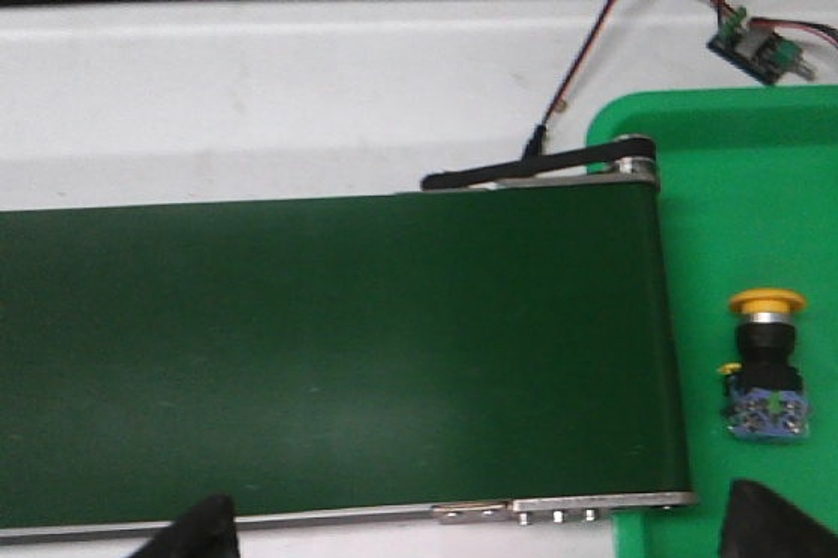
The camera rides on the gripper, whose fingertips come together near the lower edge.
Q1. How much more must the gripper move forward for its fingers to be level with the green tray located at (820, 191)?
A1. approx. 33.3 cm

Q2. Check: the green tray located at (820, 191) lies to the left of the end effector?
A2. no

